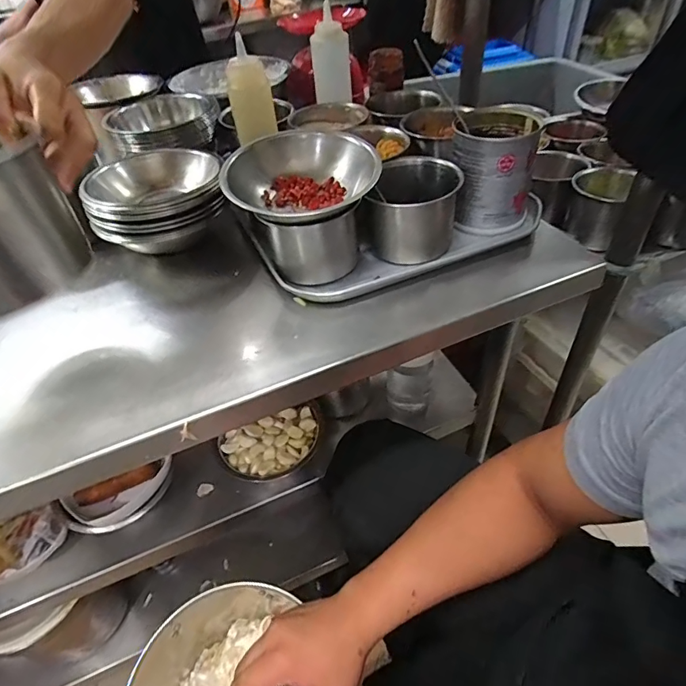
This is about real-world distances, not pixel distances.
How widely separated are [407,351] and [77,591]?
598mm

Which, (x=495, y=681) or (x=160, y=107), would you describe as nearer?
(x=495, y=681)

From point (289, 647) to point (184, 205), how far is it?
483 millimetres

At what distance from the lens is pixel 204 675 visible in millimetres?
604

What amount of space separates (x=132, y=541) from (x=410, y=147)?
0.70 meters

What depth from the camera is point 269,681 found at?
1.358 feet

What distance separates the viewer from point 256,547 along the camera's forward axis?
969mm

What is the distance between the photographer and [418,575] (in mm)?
464

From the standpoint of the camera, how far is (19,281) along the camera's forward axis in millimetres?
380

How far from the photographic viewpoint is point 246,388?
0.43 meters

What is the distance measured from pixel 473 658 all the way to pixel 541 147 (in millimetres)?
789

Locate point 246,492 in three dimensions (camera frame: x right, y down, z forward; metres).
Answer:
(-0.157, 0.243, 0.725)

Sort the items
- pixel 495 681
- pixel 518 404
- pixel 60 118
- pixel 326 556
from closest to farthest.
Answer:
pixel 60 118 < pixel 495 681 < pixel 326 556 < pixel 518 404

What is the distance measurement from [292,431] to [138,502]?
0.24 metres

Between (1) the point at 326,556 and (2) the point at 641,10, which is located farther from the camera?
(2) the point at 641,10

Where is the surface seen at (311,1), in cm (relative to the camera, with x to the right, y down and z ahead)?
(-13.4, -146.4, 192.0)

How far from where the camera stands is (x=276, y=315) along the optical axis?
0.50 meters

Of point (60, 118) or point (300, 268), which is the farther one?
point (300, 268)

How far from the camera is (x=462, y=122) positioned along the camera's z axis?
1.750 ft

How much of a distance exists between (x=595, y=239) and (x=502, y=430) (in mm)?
564

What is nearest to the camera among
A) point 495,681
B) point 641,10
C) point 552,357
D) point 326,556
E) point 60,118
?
point 60,118

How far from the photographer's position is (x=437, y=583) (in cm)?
45.9

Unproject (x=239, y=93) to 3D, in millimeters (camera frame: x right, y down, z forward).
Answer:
(-136, -327, 588)
